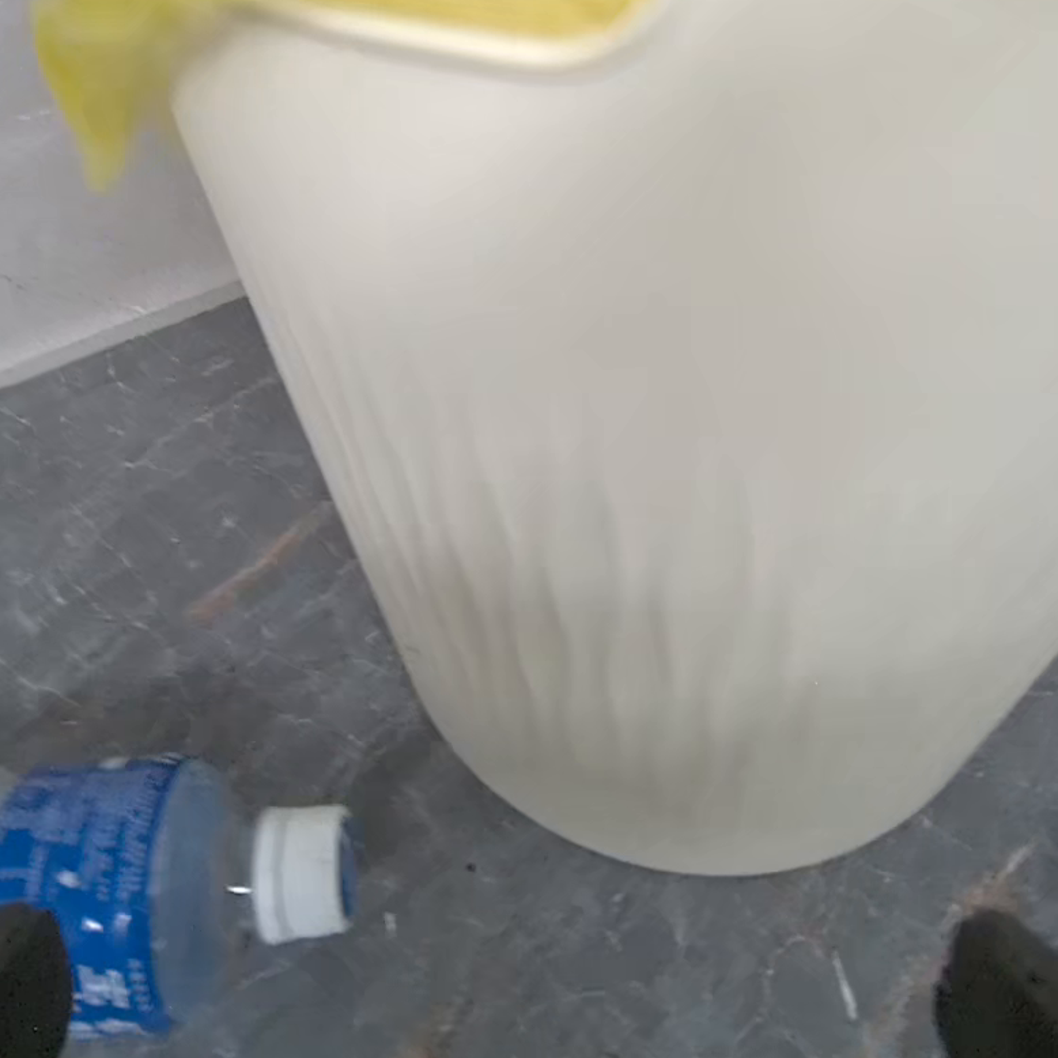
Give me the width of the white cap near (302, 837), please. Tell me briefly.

1 inch, roughly.

